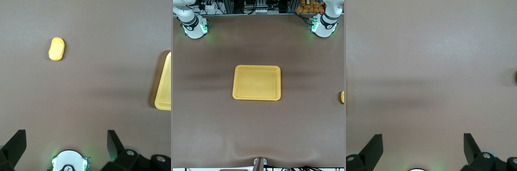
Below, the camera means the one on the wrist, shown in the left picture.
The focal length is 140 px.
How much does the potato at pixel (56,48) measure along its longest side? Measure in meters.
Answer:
0.094
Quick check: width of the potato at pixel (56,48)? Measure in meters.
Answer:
0.057
